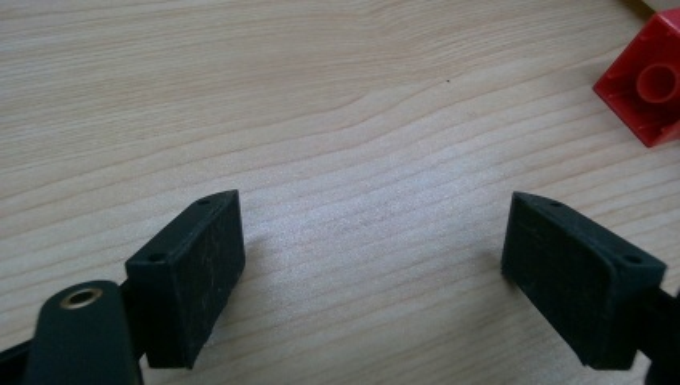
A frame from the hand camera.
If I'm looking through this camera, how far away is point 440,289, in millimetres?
100
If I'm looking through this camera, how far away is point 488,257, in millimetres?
104
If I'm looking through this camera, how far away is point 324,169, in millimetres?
119
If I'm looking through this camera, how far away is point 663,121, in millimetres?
122
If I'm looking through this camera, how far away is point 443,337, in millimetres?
94
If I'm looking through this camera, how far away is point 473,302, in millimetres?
98
